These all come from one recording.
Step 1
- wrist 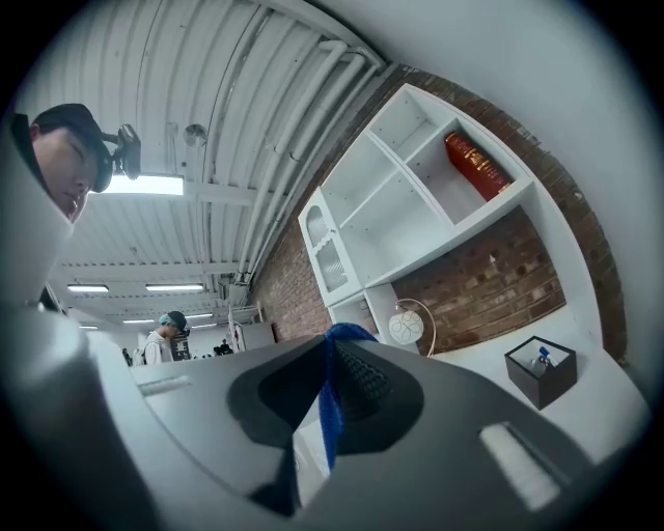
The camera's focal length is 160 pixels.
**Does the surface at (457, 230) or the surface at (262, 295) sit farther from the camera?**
The surface at (262, 295).

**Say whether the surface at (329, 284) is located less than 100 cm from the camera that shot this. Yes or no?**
Yes.

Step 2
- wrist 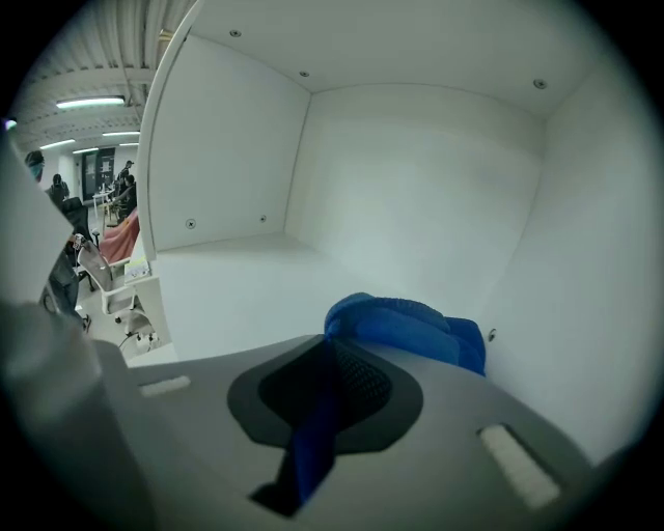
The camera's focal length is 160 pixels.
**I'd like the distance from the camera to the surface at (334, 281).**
22.7 cm.

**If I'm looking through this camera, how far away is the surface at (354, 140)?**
21.2 cm.

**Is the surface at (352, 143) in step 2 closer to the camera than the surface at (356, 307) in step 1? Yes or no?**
Yes.

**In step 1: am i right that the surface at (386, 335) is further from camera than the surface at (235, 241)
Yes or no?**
No.

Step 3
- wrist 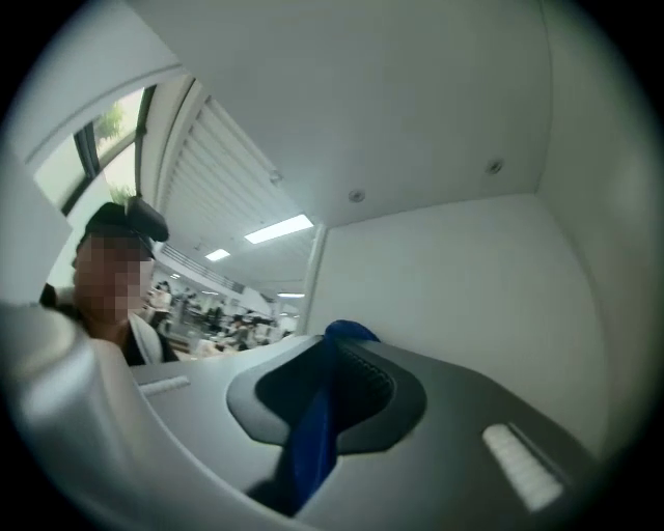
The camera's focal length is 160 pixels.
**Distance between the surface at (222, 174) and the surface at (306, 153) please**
193.4 cm.

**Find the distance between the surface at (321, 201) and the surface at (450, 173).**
12.3 cm.

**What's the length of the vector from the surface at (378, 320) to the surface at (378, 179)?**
12.1 cm.

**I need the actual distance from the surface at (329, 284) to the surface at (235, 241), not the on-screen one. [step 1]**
237.4 cm.

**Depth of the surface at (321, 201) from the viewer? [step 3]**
15.8 cm.

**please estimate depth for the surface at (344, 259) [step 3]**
17.2 cm.

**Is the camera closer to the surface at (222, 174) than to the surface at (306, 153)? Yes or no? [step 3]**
No.

